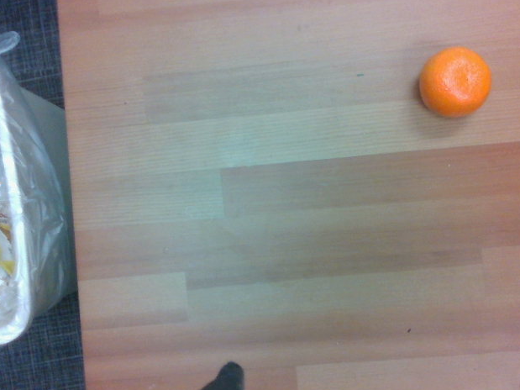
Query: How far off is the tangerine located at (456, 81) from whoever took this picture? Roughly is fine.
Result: 39 cm
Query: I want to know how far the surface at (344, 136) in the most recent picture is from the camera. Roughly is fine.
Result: 43 cm
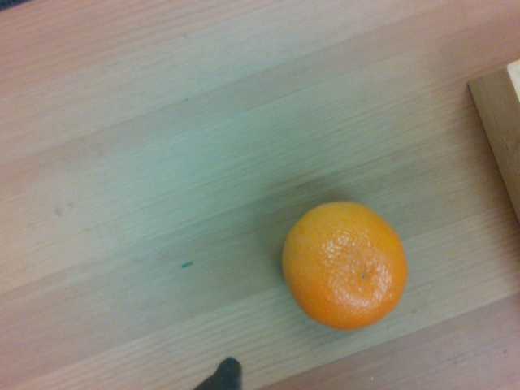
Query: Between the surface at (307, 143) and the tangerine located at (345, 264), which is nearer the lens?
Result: The tangerine located at (345, 264)
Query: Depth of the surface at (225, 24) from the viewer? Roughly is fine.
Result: 23 cm
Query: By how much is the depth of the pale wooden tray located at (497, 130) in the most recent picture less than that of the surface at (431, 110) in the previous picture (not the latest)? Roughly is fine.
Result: 21 cm
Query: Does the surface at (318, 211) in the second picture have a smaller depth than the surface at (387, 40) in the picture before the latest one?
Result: Yep
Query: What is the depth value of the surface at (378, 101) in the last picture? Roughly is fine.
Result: 23 cm
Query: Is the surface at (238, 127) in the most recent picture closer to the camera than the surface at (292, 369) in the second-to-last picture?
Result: Yep
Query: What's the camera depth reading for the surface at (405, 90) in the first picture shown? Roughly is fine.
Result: 43 cm
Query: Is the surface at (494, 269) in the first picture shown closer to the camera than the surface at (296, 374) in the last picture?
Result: Nope
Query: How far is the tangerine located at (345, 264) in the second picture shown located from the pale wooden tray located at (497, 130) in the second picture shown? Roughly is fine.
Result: 10 cm
